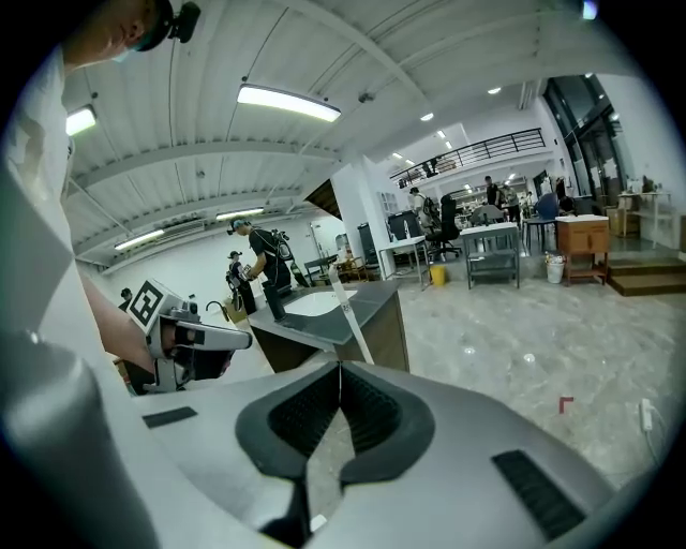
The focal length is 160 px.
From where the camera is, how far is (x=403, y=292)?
8.348ft

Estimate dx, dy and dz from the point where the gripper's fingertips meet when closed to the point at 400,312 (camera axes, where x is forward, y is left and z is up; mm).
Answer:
(683, -298, -108)

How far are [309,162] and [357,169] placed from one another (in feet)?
3.35

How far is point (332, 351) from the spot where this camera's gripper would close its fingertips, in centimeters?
39.4

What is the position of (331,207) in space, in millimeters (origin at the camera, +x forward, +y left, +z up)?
(4557, 333, 2179)

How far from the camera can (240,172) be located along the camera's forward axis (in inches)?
90.34

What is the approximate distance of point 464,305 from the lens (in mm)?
1591

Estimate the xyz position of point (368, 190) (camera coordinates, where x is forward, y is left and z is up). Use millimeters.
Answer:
(2667, -452, 1624)

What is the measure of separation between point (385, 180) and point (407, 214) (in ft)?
8.14

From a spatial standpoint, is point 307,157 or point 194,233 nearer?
point 307,157

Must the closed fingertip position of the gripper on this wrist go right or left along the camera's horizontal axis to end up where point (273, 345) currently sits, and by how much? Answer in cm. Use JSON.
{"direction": "left", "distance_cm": 46.3}

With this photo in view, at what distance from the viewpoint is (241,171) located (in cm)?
228.0

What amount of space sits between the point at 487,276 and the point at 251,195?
4.78m

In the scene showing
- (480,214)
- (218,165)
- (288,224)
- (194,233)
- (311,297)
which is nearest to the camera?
(311,297)

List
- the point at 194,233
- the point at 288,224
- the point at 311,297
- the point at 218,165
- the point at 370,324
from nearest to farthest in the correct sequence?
the point at 370,324 → the point at 311,297 → the point at 218,165 → the point at 194,233 → the point at 288,224

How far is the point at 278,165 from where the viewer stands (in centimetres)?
257.0

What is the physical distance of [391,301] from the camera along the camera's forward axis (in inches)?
28.25

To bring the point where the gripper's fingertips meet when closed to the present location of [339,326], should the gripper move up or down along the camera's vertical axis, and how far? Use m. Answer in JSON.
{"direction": "down", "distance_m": 0.084}

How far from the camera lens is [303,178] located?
134.43 inches

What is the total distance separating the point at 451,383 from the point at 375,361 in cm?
69.5

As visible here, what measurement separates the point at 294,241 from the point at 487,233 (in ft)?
14.69

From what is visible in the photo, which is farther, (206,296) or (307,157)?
(206,296)

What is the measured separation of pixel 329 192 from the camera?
162.41 inches

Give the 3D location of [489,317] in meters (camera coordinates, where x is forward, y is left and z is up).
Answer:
(1.215, -1.392, -0.352)

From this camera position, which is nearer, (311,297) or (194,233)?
(311,297)

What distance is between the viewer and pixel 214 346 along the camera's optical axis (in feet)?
0.57

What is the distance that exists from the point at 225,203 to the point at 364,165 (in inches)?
115.22
